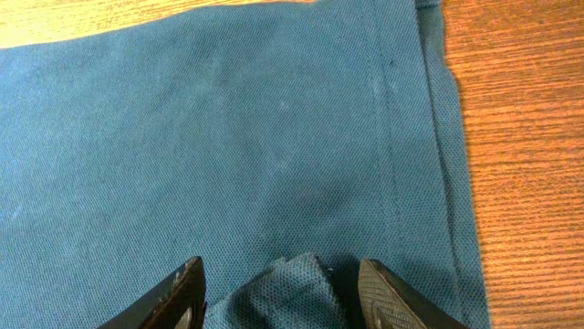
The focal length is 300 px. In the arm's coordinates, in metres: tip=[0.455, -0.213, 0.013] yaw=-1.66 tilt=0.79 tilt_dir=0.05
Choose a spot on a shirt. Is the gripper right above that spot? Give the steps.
Shirt: pixel (273, 137)
Spot straight below the gripper: (289, 272)
Offset right in the picture ≈ -0.011 m
Offset up in the picture ≈ 0.058 m
Picture right, in the arm's axes = (cos(yaw), sin(yaw)) = (cos(-1.66), sin(-1.66)) = (-0.089, -0.996)
Picture up, in the arm's axes = (-sin(yaw), cos(yaw)) = (0.996, -0.089)
Move = offset right × picture right + offset up × picture up = -0.011 × (-0.089, -0.996) + 0.058 × (0.996, -0.089) = (0.059, 0.006) m
Goal = tip + move = (0.455, -0.213) + (0.059, 0.006) = (0.514, -0.207) m
Distance to move = √(0.059² + 0.006²) = 0.059 m
Lined up (within 0.02 m)? 0.059 ≥ 0.02, so no
